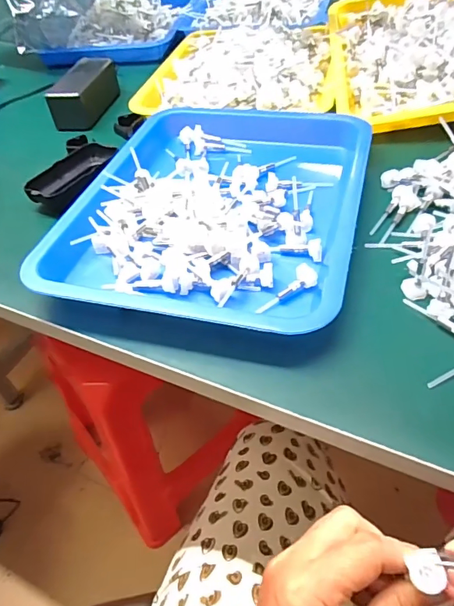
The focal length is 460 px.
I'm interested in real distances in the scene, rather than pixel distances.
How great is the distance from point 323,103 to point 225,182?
0.20 metres

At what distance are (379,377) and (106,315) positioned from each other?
0.22m

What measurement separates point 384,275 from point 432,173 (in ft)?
0.43

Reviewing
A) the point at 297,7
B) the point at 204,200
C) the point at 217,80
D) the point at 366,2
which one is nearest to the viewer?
the point at 204,200

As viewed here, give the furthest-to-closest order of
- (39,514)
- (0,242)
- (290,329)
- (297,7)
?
(39,514)
(297,7)
(0,242)
(290,329)

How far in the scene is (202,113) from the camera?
1.826ft

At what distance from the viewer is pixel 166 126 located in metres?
0.55

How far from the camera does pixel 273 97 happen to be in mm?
582

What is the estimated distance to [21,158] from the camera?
592 mm

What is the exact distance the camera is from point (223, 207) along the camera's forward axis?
0.42 metres

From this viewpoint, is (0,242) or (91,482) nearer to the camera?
(0,242)

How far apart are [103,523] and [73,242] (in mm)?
861

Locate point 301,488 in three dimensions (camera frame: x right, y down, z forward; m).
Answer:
(0.084, 0.207, 0.514)

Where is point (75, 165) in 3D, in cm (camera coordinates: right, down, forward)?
(-17.6, -15.9, 53.3)

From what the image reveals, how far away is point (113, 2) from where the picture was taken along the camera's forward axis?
83.7 centimetres

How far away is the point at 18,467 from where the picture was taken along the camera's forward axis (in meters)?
1.10

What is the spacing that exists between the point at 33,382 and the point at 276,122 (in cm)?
101.9

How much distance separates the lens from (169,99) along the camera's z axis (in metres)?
0.63

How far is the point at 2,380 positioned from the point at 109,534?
474 millimetres

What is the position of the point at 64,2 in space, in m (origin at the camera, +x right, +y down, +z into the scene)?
(-0.304, -0.561, 0.857)

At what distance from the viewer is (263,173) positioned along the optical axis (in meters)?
0.48

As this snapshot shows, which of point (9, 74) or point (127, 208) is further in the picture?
point (9, 74)
